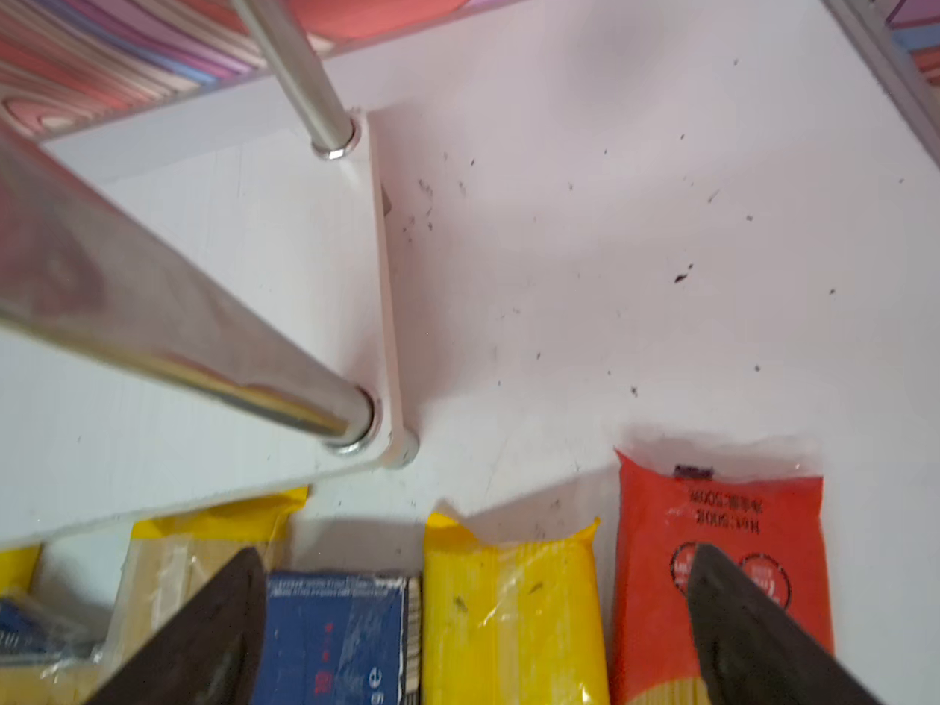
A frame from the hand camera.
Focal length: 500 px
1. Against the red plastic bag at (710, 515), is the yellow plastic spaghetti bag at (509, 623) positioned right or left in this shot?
left
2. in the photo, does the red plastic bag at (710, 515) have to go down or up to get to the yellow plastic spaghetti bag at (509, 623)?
down
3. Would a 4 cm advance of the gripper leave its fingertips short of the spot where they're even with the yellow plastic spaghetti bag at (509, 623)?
yes
